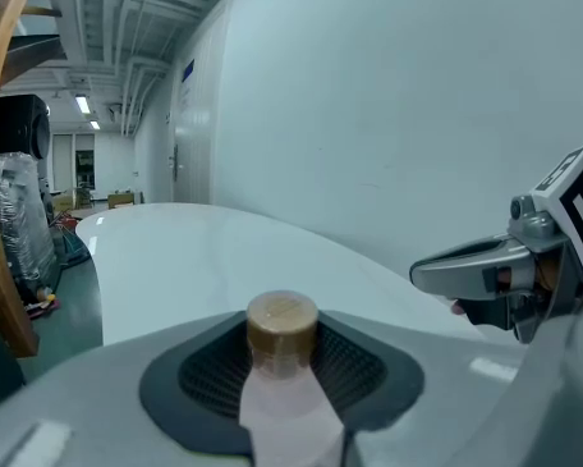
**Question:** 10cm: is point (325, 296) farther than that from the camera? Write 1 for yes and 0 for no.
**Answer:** 1

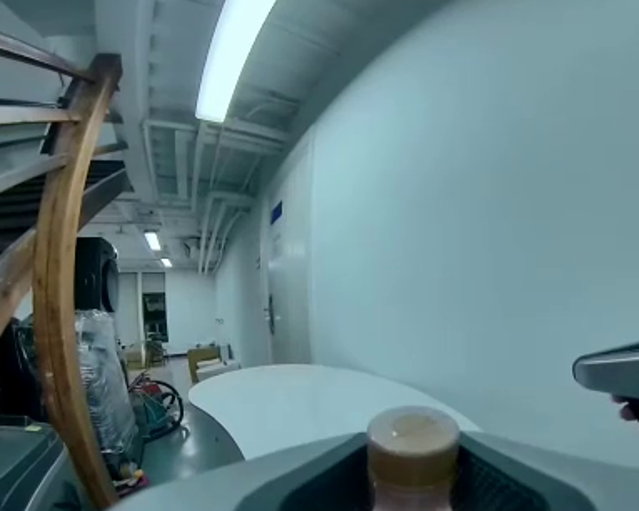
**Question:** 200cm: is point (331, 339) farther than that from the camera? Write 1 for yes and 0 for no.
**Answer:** 0

